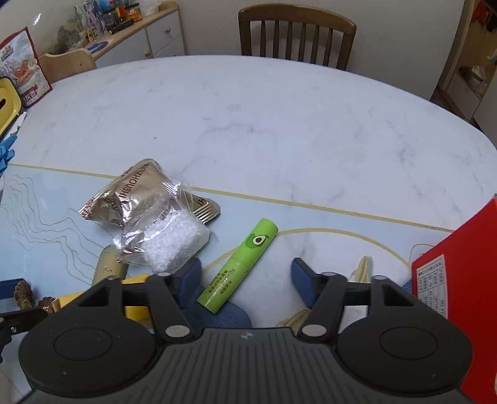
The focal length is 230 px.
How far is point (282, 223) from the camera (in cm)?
19.4
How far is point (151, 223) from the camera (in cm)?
15.4
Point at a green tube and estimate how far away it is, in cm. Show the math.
Position in the image: (235, 269)
Endpoints: (230, 257), (248, 272)
Span in pixels = sqrt((248 - 230)^2 + (272 - 257)^2) = 23 px
Real span ≈ 1.7 cm
Distance = focal length * real span / span in pixels = 230 * 1.7 / 23 = 17.0 cm
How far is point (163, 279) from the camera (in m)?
0.10
